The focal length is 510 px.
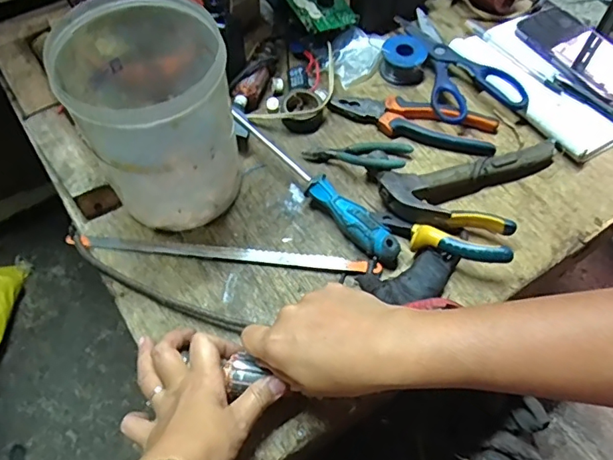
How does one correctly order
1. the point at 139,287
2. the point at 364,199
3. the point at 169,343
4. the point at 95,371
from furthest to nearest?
1. the point at 95,371
2. the point at 364,199
3. the point at 139,287
4. the point at 169,343

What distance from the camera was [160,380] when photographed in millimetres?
418

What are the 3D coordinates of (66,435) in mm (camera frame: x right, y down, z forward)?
(-337, 288, 732)

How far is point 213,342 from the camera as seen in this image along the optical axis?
424 millimetres

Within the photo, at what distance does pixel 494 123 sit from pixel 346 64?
18.9cm

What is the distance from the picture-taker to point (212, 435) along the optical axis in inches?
14.08

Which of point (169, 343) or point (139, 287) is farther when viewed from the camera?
point (139, 287)

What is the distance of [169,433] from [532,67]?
0.567 metres

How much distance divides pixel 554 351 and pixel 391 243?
0.202 metres

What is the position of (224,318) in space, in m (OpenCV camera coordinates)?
(-0.075, 0.080, 0.473)

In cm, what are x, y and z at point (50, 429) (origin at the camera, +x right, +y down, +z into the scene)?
(-36.1, 28.1, 73.4)

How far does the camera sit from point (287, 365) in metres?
0.368

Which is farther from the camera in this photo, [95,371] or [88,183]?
[95,371]

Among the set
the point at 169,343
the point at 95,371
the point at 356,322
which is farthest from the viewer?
the point at 95,371

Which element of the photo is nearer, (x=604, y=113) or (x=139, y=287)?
(x=139, y=287)

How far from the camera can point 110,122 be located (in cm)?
37.4

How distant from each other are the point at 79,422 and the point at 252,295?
43.1 centimetres

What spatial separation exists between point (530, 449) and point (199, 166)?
52.5 centimetres

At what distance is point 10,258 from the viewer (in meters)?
0.858

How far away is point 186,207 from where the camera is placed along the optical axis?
0.509 metres

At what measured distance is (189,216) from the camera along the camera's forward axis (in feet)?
1.683

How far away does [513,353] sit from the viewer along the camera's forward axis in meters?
0.309

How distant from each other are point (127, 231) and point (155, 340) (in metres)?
0.119
